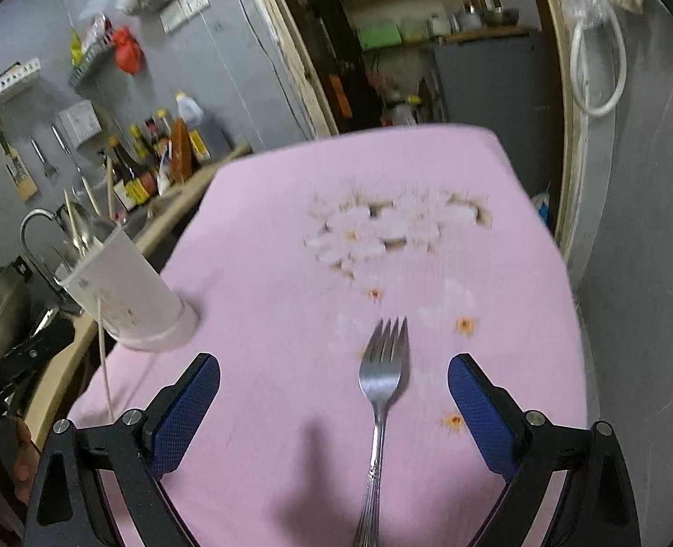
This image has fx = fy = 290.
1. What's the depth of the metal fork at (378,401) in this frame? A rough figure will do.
15 centimetres.
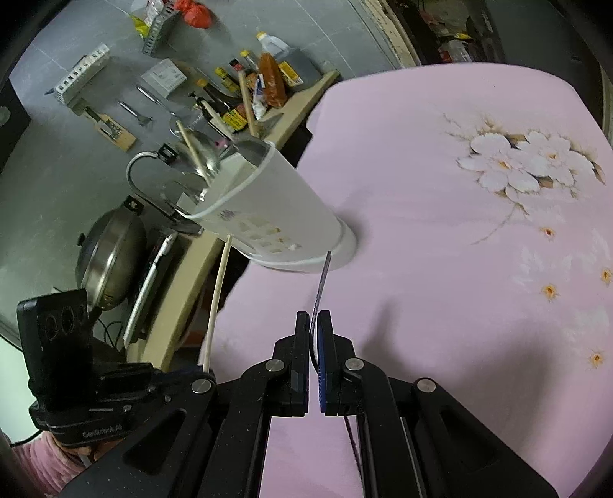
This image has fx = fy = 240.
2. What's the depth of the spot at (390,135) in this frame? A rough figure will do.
28 centimetres.
